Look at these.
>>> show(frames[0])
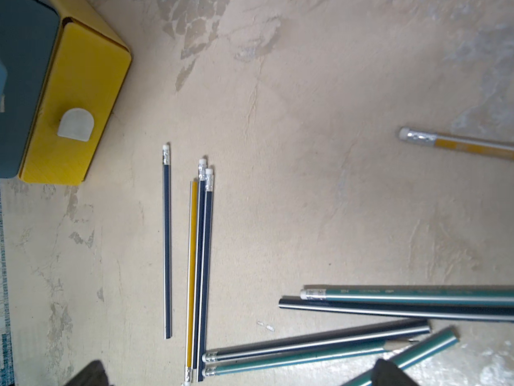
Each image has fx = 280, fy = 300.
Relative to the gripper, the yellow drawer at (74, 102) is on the left.
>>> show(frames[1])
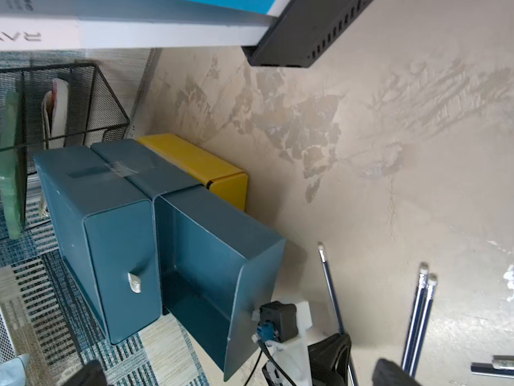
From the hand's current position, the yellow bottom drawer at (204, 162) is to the left.
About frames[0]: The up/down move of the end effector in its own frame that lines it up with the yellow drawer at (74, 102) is 5.8 cm up.
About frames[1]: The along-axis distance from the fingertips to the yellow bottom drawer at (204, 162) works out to 34.1 cm.
